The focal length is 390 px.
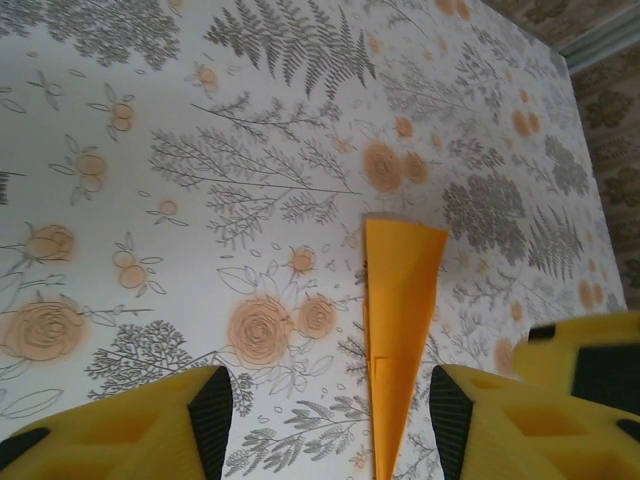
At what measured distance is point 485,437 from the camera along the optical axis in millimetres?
64

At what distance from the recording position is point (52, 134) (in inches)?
7.57

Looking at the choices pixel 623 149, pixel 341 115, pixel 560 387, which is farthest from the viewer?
pixel 623 149

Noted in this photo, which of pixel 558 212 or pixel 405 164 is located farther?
pixel 558 212

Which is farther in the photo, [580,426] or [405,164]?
[405,164]

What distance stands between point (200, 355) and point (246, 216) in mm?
87

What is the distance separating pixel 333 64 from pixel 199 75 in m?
0.121

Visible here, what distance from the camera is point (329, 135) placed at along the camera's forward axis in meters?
0.301

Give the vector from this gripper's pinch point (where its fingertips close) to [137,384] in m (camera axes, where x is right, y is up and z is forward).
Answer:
(-0.093, -0.036, 0.096)

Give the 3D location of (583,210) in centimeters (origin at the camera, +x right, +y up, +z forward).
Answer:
(37.9, 4.4, 56.2)

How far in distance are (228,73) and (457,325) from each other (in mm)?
273

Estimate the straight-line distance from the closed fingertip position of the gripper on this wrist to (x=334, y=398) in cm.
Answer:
17.4

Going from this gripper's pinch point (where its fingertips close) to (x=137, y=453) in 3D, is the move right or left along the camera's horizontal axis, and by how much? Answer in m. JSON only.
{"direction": "left", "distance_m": 0.029}

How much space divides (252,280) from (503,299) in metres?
0.275

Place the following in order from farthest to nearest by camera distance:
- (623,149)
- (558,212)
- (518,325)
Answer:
(623,149)
(558,212)
(518,325)

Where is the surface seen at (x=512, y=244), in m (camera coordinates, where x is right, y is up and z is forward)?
(0.207, -0.004, 0.424)

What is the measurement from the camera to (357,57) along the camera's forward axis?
341 millimetres

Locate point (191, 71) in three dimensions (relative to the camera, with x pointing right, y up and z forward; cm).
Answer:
(-8.3, 10.7, 24.5)

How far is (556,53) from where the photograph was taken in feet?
2.111

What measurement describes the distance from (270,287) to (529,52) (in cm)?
56.5

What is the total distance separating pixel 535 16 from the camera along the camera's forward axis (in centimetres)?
61.2

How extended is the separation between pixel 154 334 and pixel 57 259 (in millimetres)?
58

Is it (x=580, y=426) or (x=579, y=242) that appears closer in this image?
(x=580, y=426)

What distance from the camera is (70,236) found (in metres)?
0.187

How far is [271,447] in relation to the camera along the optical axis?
22.2 centimetres

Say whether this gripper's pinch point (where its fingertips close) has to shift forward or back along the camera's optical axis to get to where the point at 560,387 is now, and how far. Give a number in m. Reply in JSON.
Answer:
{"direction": "forward", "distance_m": 0.077}

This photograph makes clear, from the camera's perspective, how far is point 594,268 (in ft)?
1.766
